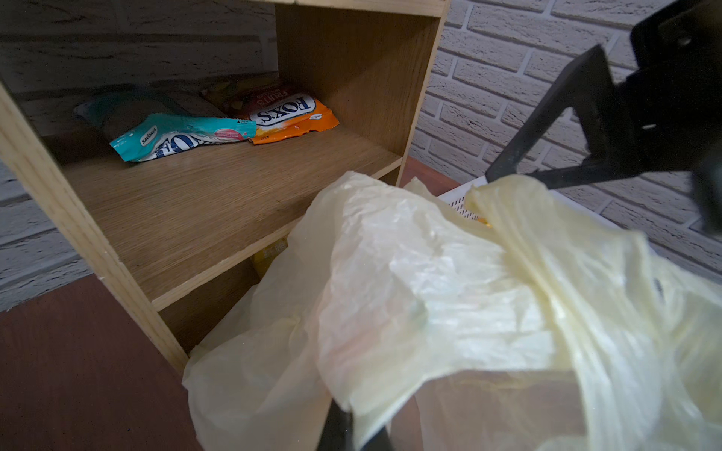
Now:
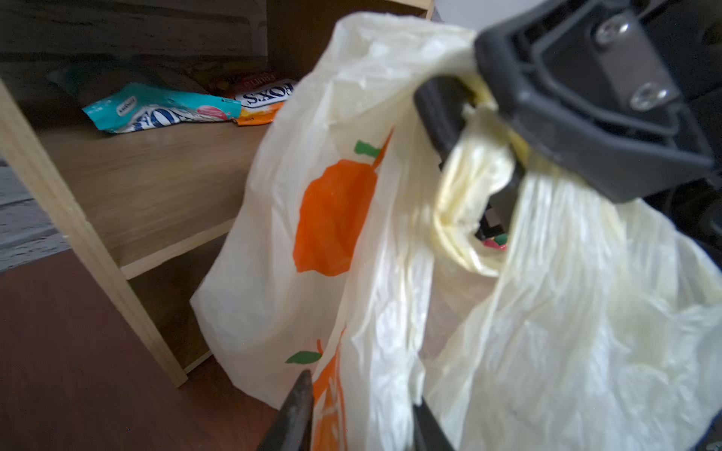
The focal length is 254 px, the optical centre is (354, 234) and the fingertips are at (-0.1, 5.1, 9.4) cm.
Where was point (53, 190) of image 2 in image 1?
[89, 237]
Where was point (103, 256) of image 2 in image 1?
[135, 292]
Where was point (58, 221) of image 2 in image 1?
[94, 265]
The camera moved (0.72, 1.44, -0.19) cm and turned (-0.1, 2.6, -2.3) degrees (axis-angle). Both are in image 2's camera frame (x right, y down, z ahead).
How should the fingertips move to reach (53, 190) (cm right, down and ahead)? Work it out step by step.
Match in image 1: (89, 237)
Lens distortion: small
Corrected for the turn = (89, 237) rotated by (0.1, -2.6, 2.3) degrees = (64, 225)
Disparity in y = 225 - 190 = 35 px
Pixels from centre = 225 - 234 = -9 px
Depth = (focal length * move down - pixels from centre * move ahead) / disparity = (254 * 1.44 - (-9) * (-0.19)) / 35 = (365.76 - 1.71) / 35 = 364.05 / 35 = 10.4 cm
Right of the camera = (x - centre x) * depth / focal length = (53 - 354) * 10.4 / 254 = -12.3 cm
Down from the camera = (y - centre y) * depth / focal length = (190 - 234) * 10.4 / 254 = -1.8 cm
From the fingertips = (right, down, depth) - fingertips = (-12.3, -1.8, 10.4) - (-0.1, 5.1, 9.4) = (-12.2, -6.9, 1.0) cm
Would closing now pinch that exact spot? no
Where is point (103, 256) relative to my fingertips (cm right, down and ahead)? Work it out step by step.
Match in image 1: (135, 292)
Lens distortion: small
Corrected for the turn = (135, 292) rotated by (0.1, -2.6, 2.3) degrees = (112, 285)
Disparity in y = 285 - 256 = 29 px
Pixels from centre = 285 - 234 = 51 px
Depth = (focal length * move down - pixels from centre * move ahead) / disparity = (254 * 1.44 - 51 * (-0.19)) / 29 = (365.76 - (-9.69)) / 29 = 375.45 / 29 = 12.9 cm
Right of the camera = (x - centre x) * depth / focal length = (103 - 354) * 12.9 / 254 = -12.7 cm
Down from the camera = (y - centre y) * depth / focal length = (256 - 234) * 12.9 / 254 = 1.1 cm
From the fingertips = (right, down, depth) - fingertips = (-12.7, 1.1, 12.9) - (-0.1, 5.1, 9.4) = (-12.6, -4.0, 3.5) cm
Would closing now pinch that exact spot? no
